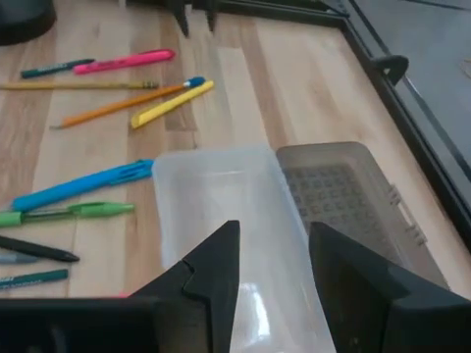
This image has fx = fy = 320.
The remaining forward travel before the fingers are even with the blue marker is 22.0cm.
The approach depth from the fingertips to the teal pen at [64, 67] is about 33.3cm.
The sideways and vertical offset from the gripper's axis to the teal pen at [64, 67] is 24.2cm left and 4.7cm up.
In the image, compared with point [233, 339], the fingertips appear higher.
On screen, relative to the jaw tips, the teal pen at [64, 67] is higher.
